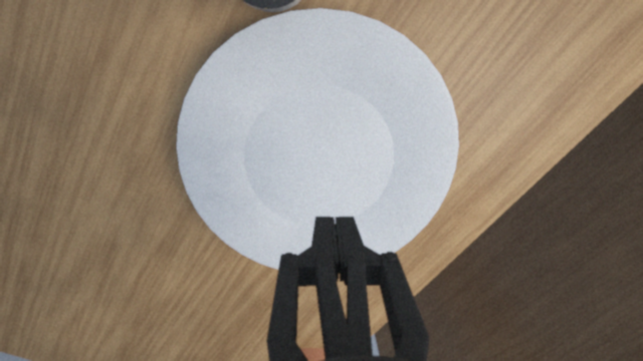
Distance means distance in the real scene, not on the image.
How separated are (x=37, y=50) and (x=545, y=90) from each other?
0.347m

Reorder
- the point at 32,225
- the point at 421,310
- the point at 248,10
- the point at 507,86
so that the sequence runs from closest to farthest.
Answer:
the point at 248,10 < the point at 507,86 < the point at 32,225 < the point at 421,310

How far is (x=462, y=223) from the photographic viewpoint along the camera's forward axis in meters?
0.248

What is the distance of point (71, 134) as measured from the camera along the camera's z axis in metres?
0.202

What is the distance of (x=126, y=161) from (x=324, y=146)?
152 millimetres

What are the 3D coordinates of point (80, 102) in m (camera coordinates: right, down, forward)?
(-0.168, -0.054, 0.193)

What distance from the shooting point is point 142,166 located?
0.214 m

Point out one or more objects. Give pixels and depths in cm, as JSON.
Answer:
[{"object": "plate", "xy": [316, 134], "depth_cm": 20.5}]

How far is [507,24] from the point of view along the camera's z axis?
0.598ft

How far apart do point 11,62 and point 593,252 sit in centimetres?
64.5

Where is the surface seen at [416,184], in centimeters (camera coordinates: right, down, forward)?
(7.5, 0.3, 21.7)

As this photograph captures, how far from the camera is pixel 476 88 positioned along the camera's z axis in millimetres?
199

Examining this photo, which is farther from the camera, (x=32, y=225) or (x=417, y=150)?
(x=32, y=225)

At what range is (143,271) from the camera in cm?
25.8

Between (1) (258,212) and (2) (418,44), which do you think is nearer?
(2) (418,44)

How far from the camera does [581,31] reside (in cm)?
18.6

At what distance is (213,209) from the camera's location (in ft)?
0.711

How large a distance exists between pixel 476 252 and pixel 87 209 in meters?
0.605
